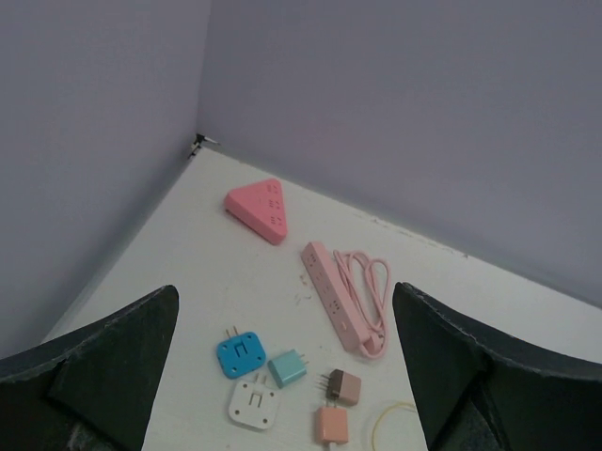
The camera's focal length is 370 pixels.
From the camera, how far is the spot at pixel (102, 23)?
a. 0.620 metres b. 0.159 metres c. 0.250 metres d. 0.394 metres
Answer: d
Identify whichever of the spot at pixel (120, 68) and the spot at pixel (145, 259) lies farther from the camera.
a. the spot at pixel (145, 259) b. the spot at pixel (120, 68)
Answer: a
whats closer to the camera the spot at pixel (489, 220) or the spot at pixel (228, 48)
a. the spot at pixel (489, 220) b. the spot at pixel (228, 48)
Answer: b
How far from the camera would you say the spot at pixel (1, 222) is?
a. 0.608 metres b. 1.017 metres c. 0.363 metres
Answer: c
